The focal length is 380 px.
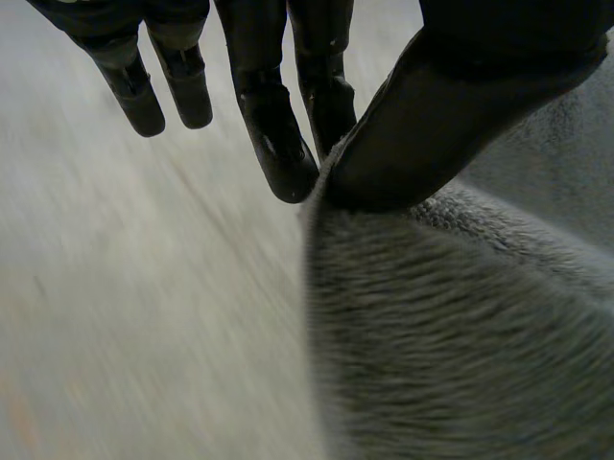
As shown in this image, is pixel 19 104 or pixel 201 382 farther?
pixel 19 104

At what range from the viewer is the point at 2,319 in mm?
525

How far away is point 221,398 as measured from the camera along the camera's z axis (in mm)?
503

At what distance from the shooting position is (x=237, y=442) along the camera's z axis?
0.484 m

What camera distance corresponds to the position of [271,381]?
0.510m

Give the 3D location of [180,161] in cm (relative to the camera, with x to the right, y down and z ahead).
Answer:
(-19.9, -11.2, 58.7)

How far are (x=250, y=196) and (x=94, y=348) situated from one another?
0.302 metres

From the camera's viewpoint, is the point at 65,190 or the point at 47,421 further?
the point at 65,190

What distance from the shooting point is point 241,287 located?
0.538m

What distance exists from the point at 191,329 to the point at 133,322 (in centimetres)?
8.1

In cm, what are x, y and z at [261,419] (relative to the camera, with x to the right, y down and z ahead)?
(-6.2, 24.8, 49.8)

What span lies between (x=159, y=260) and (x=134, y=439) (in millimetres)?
235

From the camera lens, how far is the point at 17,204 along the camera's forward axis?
569 millimetres

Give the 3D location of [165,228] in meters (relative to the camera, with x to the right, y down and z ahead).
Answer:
(-0.213, -0.007, 0.561)

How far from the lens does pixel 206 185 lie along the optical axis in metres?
0.577

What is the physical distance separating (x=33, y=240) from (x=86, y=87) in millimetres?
262

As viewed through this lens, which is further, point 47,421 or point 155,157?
point 155,157

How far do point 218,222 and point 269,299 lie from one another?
0.453 ft

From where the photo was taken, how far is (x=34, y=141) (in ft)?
1.945

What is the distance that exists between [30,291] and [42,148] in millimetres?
227

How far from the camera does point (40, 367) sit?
50.6 centimetres
